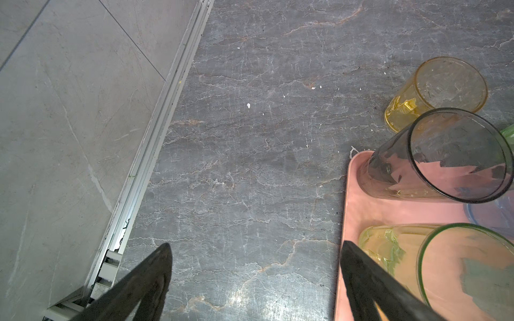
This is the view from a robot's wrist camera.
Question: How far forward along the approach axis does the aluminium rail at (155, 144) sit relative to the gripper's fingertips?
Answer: Around 0.26 meters to go.

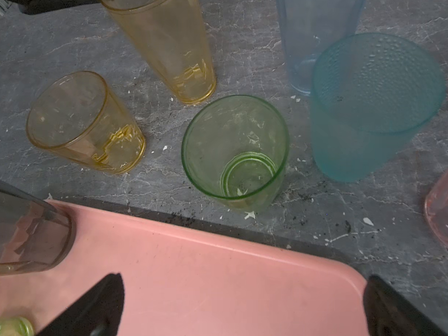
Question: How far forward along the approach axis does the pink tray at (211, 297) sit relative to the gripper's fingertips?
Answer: Around 0.08 meters to go.

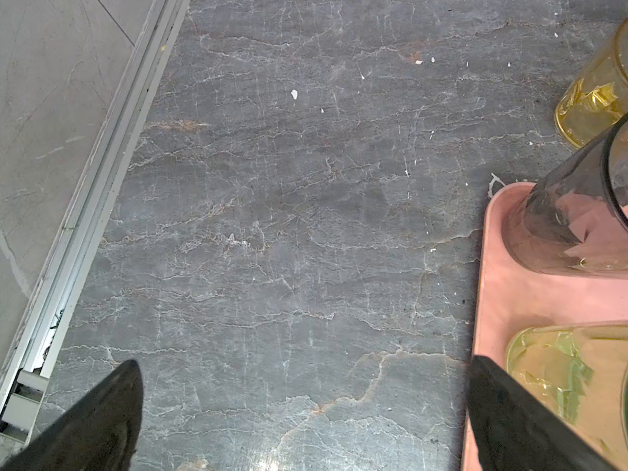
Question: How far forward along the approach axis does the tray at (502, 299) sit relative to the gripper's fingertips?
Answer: Around 0.15 meters to go.

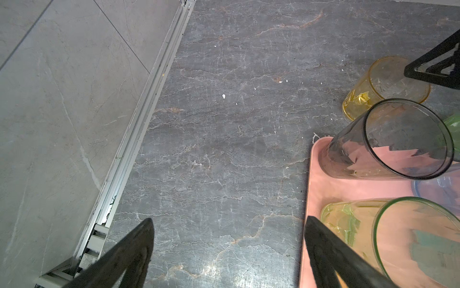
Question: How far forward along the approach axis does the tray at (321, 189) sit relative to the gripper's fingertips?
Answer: Around 0.15 meters to go.

